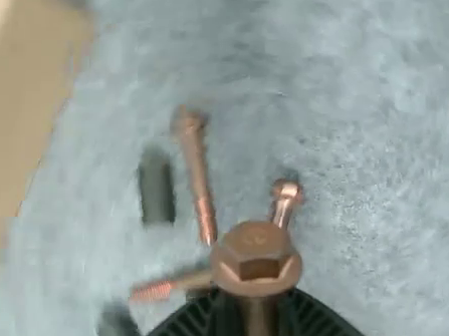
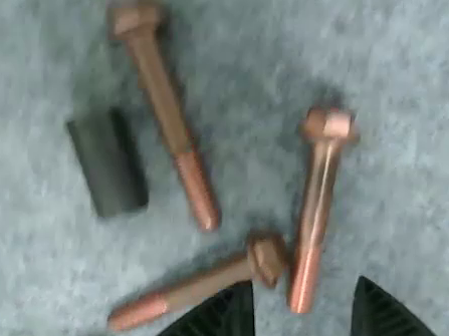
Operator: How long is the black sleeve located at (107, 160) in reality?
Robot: Around 3.3 cm.
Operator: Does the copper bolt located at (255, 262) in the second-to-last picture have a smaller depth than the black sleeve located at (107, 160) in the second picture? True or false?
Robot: True.
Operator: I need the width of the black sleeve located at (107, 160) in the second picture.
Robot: Around 1.9 cm.
